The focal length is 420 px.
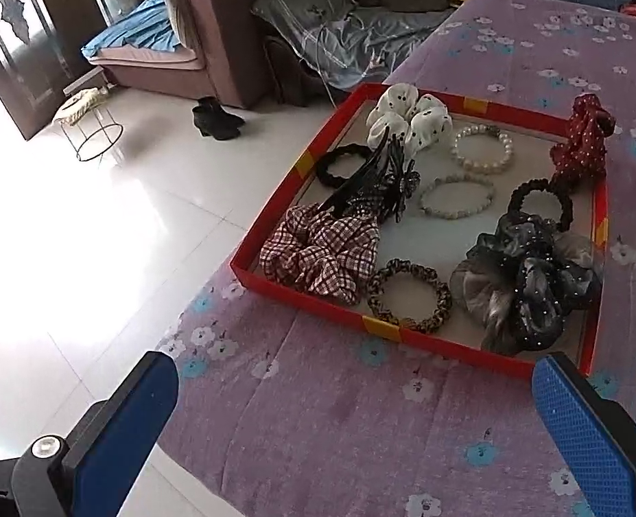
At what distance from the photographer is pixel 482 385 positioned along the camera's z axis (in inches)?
10.06

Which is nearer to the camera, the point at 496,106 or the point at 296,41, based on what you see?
the point at 496,106

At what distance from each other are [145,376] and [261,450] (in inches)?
7.41

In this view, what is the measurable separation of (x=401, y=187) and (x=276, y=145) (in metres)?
1.510

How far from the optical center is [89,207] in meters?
1.868

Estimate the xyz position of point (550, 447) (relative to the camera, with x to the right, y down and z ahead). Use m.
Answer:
(0.143, 0.122, 0.218)

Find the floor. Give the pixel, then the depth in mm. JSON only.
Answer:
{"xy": [38, 269], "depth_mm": 1683}

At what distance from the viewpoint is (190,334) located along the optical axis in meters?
0.324

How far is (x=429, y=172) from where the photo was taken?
368 millimetres

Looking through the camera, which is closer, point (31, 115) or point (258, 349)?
point (258, 349)

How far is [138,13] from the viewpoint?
247.1 cm

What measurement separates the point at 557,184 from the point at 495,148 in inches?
3.10

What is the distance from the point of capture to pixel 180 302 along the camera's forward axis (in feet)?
4.502

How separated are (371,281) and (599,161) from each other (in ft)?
0.713

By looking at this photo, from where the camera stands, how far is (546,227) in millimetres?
259

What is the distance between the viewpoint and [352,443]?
249 mm

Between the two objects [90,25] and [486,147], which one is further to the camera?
[90,25]

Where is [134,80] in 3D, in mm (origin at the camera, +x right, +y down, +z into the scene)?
(-1250, -1152, 2445)
